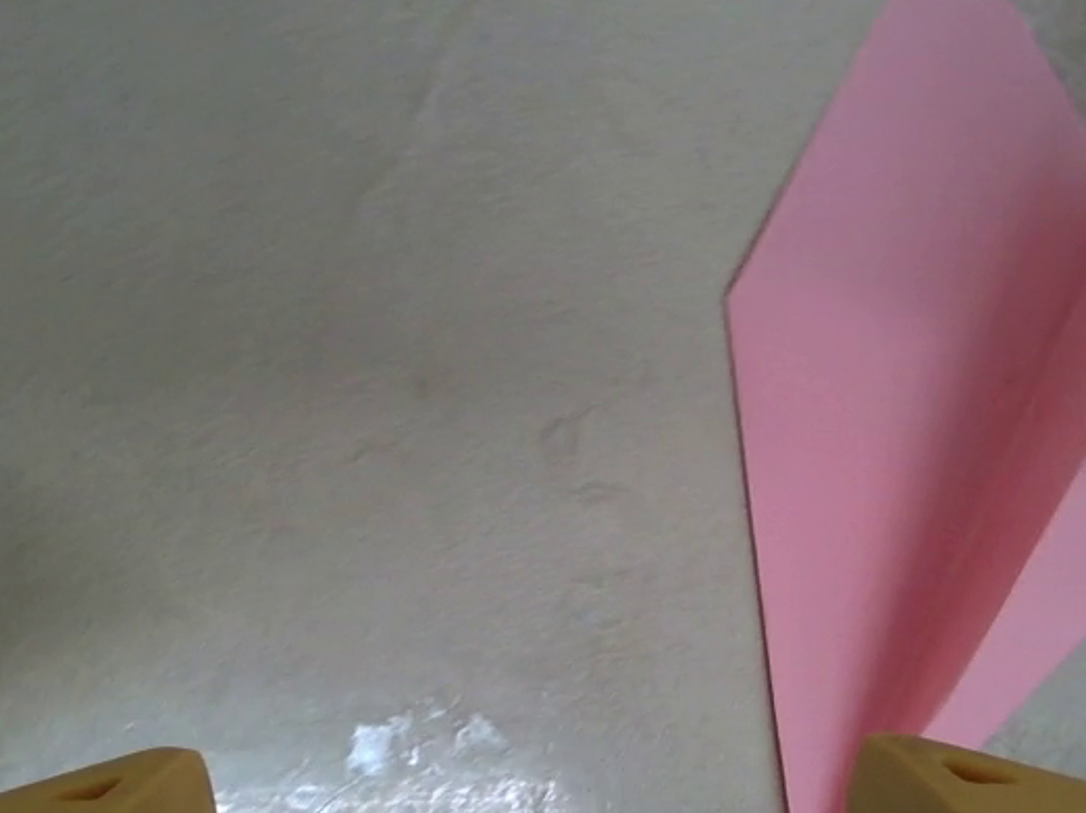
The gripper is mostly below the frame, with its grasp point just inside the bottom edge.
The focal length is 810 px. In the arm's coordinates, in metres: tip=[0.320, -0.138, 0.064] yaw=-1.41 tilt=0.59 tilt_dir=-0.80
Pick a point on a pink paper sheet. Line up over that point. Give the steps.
Pink paper sheet: pixel (966, 412)
Spot straight below the gripper: (383, 651)
Gap right in the image ≈ 0.146 m
Gap up in the image ≈ 0.038 m
Image right, in the arm's axes = (cos(yaw), sin(yaw)) = (cos(-1.41), sin(-1.41)) = (0.160, -0.987)
Image up, in the arm's axes = (-sin(yaw), cos(yaw)) = (0.987, 0.160)
Move = gap right · image right + gap up · image up = 0.146 · (0.160, -0.987) + 0.038 · (0.987, 0.160) = (0.061, -0.138) m
Goal = tip + move = (0.320, -0.138) + (0.061, -0.138) = (0.381, -0.276) m
Length of the move = √(0.061² + (-0.138)²) = 0.151 m
Lined up before the move (within 0.02 m)? 0.151 ≥ 0.02, so no
